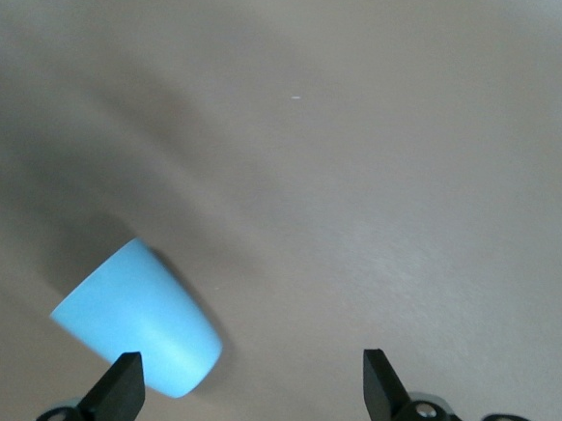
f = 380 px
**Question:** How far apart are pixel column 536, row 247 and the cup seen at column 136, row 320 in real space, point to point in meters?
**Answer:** ~0.327 meters

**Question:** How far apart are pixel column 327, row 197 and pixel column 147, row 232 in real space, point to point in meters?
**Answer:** ~0.150 meters

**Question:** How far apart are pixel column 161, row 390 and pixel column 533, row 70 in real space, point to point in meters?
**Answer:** ~0.396 meters

